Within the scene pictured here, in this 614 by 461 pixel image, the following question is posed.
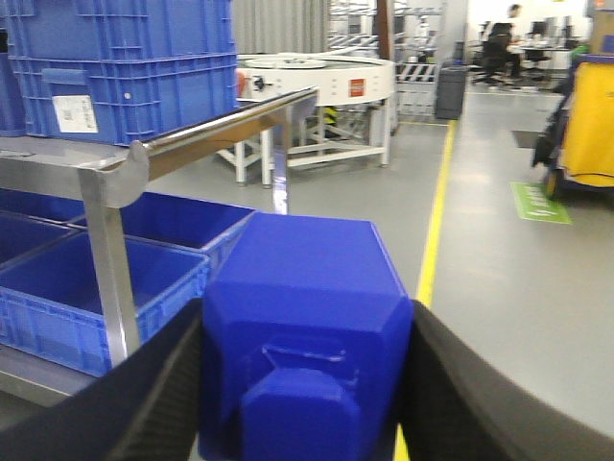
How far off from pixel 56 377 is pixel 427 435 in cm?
116.2

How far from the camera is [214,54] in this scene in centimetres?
112.6

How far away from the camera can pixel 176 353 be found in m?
0.089

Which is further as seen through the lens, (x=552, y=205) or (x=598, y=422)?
(x=552, y=205)

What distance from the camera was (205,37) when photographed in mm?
1096

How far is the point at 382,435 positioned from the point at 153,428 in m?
0.052

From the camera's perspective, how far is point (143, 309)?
98.3 cm

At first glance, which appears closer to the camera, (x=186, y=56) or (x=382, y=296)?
(x=382, y=296)

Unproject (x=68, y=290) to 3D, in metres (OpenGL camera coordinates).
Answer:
(-0.666, -0.208, -1.339)

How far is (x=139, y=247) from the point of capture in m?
1.343

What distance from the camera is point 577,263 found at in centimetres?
247.5

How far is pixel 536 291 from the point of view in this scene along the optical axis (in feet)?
7.276

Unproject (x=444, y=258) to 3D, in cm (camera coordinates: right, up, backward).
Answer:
(71.4, -22.4, -249.4)

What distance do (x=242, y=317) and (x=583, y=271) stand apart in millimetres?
2700

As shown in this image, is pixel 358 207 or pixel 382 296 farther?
pixel 358 207

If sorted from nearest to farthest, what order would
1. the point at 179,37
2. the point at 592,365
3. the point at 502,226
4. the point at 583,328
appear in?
the point at 179,37 < the point at 592,365 < the point at 583,328 < the point at 502,226

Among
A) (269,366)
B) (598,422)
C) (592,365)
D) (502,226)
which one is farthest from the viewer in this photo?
(502,226)

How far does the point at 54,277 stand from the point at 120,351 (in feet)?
1.769

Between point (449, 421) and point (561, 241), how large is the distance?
117.79 inches

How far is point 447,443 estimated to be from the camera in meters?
0.081

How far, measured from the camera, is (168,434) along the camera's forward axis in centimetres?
8.0

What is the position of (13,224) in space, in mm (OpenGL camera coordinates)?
(-890, -25, -1457)
